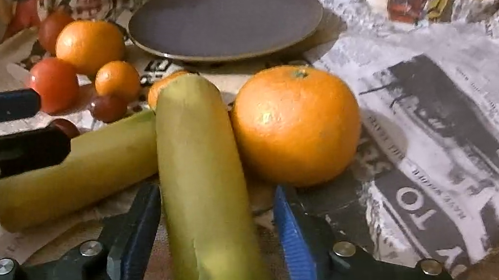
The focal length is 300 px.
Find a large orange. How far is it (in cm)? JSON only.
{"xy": [295, 119], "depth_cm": 12.1}
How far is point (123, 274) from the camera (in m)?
0.067
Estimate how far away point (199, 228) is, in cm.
9.4
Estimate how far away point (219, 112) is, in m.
0.131
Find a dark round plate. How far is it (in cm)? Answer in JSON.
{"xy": [230, 18], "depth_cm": 29.2}
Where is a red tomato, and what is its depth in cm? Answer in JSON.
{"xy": [53, 77], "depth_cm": 20.5}
